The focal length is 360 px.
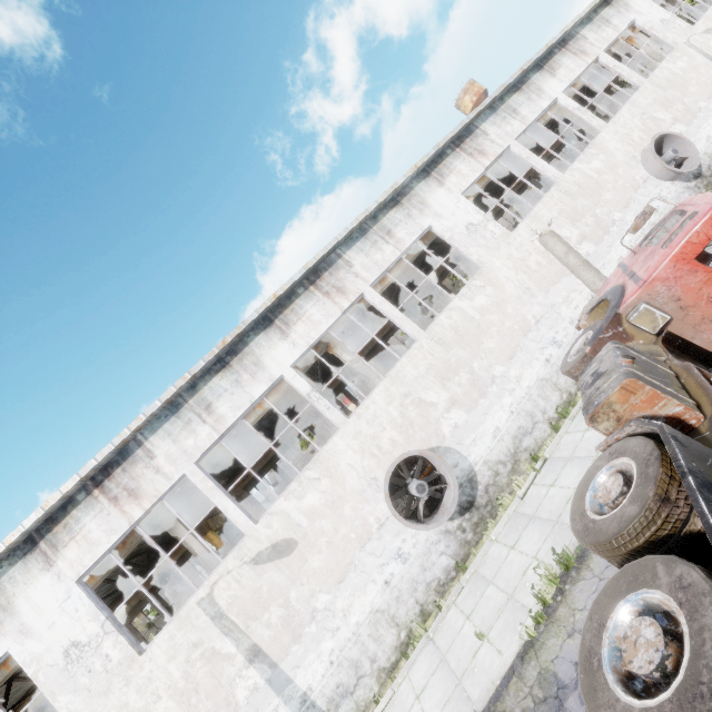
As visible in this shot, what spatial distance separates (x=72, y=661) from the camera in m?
9.12

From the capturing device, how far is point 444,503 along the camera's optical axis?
35.7 ft

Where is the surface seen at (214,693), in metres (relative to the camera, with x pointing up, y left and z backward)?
(-8.70, 3.65, -9.17)

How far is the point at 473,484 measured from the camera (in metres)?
11.2

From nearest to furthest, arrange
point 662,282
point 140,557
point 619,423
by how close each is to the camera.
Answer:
point 619,423 < point 662,282 < point 140,557

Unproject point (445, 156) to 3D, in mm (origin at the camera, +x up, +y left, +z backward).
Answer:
(8405, -3770, -14984)

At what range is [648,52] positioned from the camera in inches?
913

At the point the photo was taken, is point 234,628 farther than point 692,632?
Yes

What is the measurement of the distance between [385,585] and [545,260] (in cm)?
1274

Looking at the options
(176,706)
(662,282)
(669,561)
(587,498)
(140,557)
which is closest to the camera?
(669,561)

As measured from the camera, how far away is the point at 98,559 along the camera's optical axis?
983cm

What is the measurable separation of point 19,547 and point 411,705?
10.9 metres

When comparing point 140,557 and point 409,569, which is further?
point 140,557

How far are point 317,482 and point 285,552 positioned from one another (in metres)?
2.09

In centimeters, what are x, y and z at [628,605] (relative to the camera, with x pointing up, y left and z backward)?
(-186, -203, -265)

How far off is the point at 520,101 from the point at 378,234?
32.8 feet

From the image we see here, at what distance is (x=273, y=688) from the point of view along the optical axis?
9305mm

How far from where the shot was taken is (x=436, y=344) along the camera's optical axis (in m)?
12.5

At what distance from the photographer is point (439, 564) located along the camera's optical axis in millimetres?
10484

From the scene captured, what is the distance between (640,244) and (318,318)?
8809 mm

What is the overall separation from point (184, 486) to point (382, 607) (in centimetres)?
807

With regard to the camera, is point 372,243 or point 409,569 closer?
point 409,569

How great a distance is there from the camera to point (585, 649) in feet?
9.03
